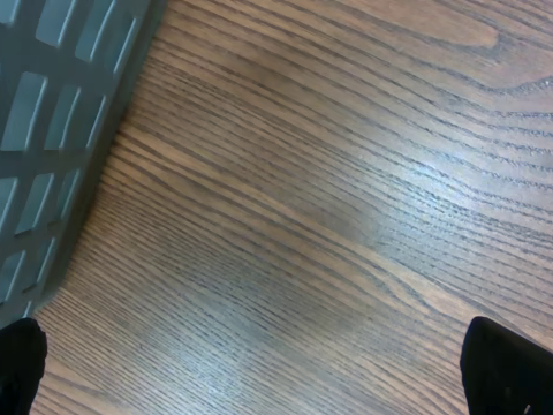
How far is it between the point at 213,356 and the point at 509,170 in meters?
0.192

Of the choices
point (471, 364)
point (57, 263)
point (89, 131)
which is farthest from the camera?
point (57, 263)

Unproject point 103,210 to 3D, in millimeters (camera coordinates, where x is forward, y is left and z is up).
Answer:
(222, 107, -2)

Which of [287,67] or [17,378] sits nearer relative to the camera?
[17,378]

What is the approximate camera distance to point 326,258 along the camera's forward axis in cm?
21.2

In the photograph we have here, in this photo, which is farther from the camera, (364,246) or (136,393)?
(136,393)

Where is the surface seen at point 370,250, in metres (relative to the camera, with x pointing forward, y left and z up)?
(0.210, -0.051, -0.024)

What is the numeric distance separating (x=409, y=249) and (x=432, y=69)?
94mm

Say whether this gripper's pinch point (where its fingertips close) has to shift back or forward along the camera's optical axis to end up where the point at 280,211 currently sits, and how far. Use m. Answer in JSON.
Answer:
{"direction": "forward", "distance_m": 0.117}

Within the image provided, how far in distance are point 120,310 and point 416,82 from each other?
0.707ft

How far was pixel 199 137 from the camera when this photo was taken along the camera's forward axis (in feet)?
0.696

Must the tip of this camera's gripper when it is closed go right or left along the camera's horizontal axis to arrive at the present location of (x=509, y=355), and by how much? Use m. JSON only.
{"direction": "right", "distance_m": 0.046}

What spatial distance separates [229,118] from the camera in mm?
210

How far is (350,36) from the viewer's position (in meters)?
0.200

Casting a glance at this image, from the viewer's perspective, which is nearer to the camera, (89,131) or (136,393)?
(89,131)

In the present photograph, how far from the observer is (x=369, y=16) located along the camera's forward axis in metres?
0.199

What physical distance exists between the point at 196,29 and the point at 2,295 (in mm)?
173

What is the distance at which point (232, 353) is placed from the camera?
223mm

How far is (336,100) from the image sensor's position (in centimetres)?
20.4

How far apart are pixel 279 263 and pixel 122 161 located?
0.111 metres

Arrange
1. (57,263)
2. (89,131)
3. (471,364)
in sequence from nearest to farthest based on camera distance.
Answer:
(471,364), (89,131), (57,263)

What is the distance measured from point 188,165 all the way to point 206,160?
11 millimetres

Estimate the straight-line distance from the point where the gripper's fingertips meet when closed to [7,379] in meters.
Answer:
0.055

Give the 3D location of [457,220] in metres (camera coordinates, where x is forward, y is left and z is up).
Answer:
(0.204, -0.095, -0.007)

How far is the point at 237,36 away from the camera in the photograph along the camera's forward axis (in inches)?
8.07

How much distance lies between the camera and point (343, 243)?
21.1 centimetres

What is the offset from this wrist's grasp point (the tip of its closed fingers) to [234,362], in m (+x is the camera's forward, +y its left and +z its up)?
(0.128, 0.016, -0.059)
